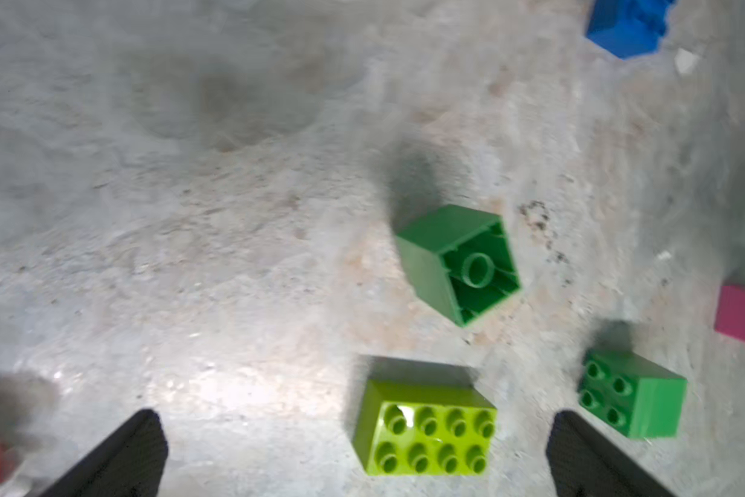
If y coordinates were measured upward from the bottom edge of the photo, which of the pink brick near (739, 298) or the green brick near (425, 430) would have the larger y? Answer: the pink brick
If pixels are streamed from the bottom row upward, does the green brick near (425, 430) arrive before the blue brick near (626, 22)? Answer: yes
For the quickest grab of the pink brick near (739, 298), should the gripper parked at the right or left edge of the picture be used? Answer: right
Suppose the photo is turned upside down. Does the blue brick near (626, 22) end up nearer the bottom than the pink brick near (739, 298)? Answer: yes
With x increasing rightward in the image, would sorting the list [the green brick near (425, 430), the pink brick near (739, 298)] by ascending x leave it unchanged? Answer: yes
If a robot mixed up left and right and fetched what it thought was the left one of the blue brick near (626, 22) and the green brick near (425, 430) in this image, which would it bring, the blue brick near (626, 22) or the green brick near (425, 430)? Answer: the blue brick
